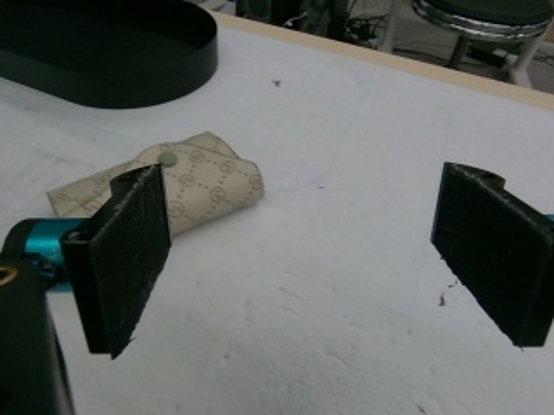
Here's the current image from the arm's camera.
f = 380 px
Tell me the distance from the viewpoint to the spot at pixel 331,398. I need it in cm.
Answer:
16.0 centimeters
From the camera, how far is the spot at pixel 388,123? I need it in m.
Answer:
0.305 meters
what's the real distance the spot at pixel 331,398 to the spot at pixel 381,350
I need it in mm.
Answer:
34 millimeters
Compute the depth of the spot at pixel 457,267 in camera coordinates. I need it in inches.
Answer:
4.1 inches
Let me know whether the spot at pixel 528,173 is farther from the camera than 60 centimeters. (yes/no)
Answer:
no
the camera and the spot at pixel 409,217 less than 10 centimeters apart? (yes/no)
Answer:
no
